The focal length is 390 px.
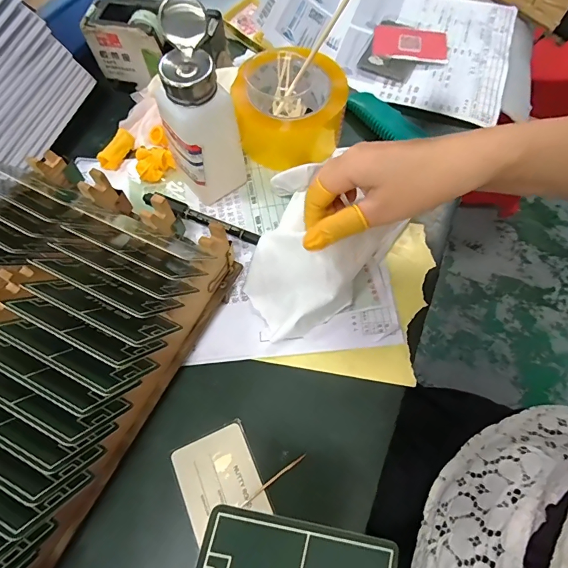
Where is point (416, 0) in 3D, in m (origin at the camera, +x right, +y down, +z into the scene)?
(0.167, -0.359, 0.491)

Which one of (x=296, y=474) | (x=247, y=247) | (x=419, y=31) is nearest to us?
(x=296, y=474)

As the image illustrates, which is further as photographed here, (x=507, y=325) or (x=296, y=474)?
(x=507, y=325)

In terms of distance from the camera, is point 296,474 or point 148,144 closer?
point 296,474

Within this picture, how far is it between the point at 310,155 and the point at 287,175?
0.223 ft

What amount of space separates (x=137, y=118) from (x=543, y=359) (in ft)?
3.73

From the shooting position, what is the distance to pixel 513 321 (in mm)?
1094

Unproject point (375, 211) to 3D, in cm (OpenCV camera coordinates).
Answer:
(6.4, -5.1, 27.2)

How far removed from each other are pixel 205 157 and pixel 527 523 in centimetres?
39.3

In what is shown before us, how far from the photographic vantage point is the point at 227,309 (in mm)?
336

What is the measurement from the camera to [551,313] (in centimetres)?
109.7

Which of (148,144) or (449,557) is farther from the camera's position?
(148,144)

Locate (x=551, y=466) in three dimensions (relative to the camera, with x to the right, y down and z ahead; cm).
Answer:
(23.0, 15.6, 33.3)

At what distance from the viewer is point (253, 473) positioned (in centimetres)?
28.2

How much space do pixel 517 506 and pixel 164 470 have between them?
0.933 feet

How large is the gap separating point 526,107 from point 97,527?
575mm

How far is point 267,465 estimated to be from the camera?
28.5cm

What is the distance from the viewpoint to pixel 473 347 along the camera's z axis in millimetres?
1060

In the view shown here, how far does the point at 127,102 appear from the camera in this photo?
434mm

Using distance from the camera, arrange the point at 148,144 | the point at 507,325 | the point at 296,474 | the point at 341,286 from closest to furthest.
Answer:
the point at 296,474 < the point at 341,286 < the point at 148,144 < the point at 507,325

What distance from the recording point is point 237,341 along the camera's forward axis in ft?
1.06

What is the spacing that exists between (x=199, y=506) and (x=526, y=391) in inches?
39.83

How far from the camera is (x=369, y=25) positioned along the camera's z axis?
1.594 ft
